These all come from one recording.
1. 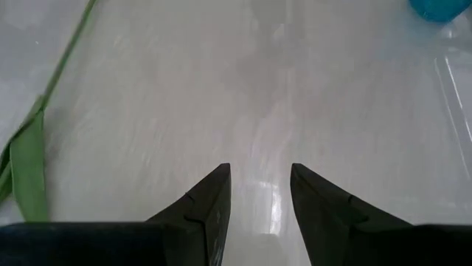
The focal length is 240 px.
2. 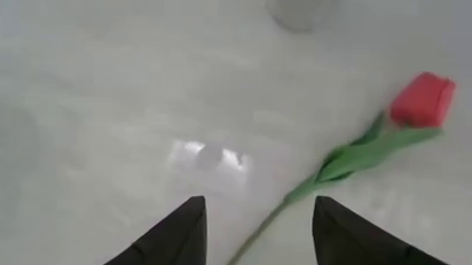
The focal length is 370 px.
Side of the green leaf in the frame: right.
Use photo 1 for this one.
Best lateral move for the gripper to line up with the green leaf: left.
